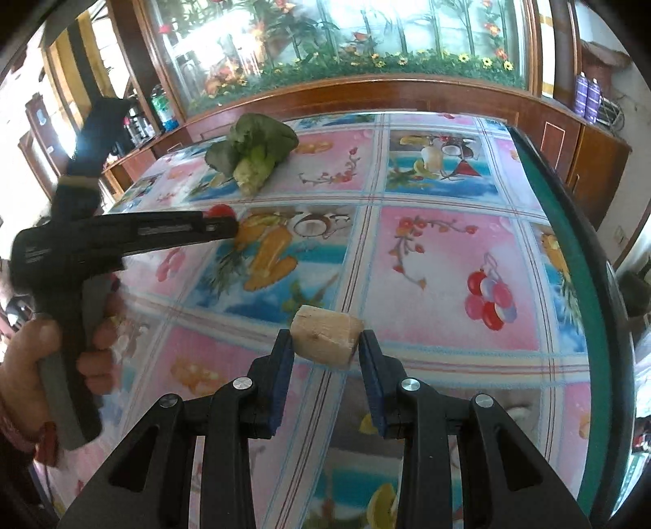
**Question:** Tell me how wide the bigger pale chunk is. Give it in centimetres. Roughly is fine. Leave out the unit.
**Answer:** 3

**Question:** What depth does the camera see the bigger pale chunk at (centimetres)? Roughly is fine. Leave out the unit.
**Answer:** 11

